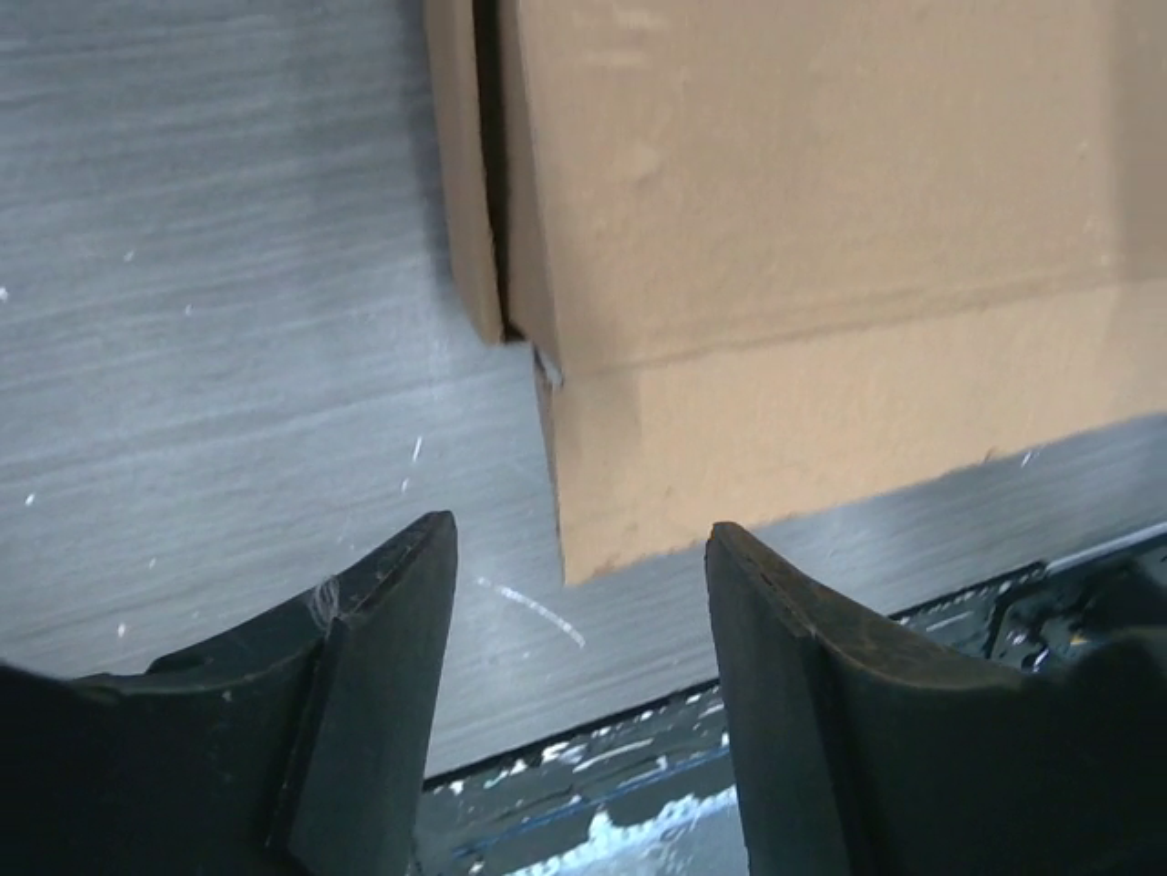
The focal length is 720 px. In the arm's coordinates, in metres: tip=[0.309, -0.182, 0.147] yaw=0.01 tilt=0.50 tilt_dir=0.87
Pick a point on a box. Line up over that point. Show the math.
Box: at (821, 254)
Spot straight below the gripper: (450, 314)
Error right in the image ≈ 0.080 m
Error up in the image ≈ 0.041 m
Image right, in the arm's axes = (cos(yaw), sin(yaw)) = (cos(0.01), sin(0.01)) = (1.000, 0.010)
Image up, in the arm's axes = (-sin(yaw), cos(yaw)) = (-0.010, 1.000)
Move = error right × image right + error up × image up = 0.080 × (1.000, 0.010) + 0.041 × (-0.010, 1.000) = (0.080, 0.042) m
New position = tip + move = (0.309, -0.182) + (0.080, 0.042) = (0.389, -0.140) m
Length of the move = √(0.080² + 0.042²) = 0.090 m
Lined up before the move (within 0.02 m)? 0.090 ≥ 0.02, so no
